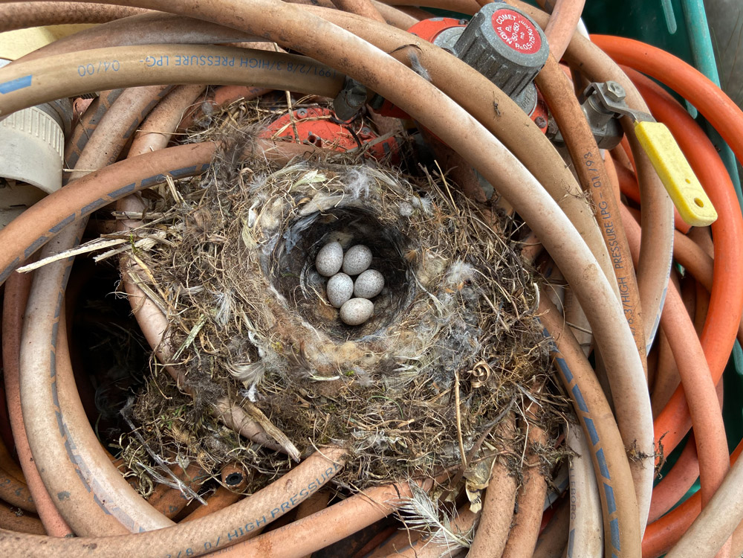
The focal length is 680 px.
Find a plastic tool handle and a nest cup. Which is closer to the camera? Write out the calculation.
Plastic tool handle: pixel (675, 173), depth ~ 29.5 cm
Nest cup: pixel (313, 285), depth ~ 42.5 cm
Depths: 29.5 < 42.5
Closer to the camera: plastic tool handle
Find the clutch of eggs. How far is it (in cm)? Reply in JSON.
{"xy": [345, 281], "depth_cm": 40.9}
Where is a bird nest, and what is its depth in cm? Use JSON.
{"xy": [303, 344], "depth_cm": 32.9}
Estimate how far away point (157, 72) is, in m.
0.267
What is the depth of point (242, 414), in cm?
31.0
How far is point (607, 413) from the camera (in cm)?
30.5
